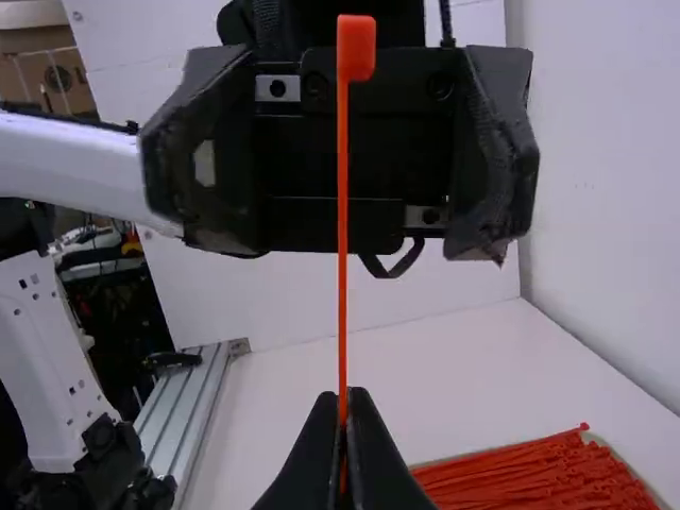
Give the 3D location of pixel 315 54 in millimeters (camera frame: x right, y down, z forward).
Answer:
(-9, -67, 135)

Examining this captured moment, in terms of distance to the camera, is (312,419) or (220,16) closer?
(312,419)

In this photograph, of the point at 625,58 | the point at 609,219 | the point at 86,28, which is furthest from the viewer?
the point at 86,28

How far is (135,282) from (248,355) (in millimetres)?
1066

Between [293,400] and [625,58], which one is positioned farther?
[293,400]

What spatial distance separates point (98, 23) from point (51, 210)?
1.759 ft

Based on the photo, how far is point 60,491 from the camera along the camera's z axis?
0.36m

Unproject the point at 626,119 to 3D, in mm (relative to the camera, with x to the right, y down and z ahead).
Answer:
(399, -197, 577)

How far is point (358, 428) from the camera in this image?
0.237ft

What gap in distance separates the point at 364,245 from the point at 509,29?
81.0 centimetres

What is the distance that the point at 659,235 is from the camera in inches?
21.93

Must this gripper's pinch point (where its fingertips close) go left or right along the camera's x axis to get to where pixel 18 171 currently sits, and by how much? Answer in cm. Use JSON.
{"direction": "left", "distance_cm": 20.9}

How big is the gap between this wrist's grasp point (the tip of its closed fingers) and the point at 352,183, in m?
0.08

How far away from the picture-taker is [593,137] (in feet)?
2.13

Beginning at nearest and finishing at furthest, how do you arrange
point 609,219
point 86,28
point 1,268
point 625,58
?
point 1,268
point 625,58
point 609,219
point 86,28

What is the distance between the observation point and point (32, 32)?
230.8cm

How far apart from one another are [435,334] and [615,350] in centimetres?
31.1

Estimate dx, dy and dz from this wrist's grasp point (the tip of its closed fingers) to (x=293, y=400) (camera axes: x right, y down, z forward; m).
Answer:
(-0.083, 0.207, 0.624)

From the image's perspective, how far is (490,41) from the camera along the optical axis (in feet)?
2.53

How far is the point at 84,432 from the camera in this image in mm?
374

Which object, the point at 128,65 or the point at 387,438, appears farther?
the point at 128,65

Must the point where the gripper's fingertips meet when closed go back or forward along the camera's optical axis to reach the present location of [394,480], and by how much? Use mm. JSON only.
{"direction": "back", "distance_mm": 37}

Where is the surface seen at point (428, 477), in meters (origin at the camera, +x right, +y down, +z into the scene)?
(0.108, 0.268, 0.510)

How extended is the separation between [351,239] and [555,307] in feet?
2.69

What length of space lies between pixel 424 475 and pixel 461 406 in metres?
0.15

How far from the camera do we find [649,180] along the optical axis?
55.7 cm

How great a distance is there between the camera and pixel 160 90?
750 millimetres
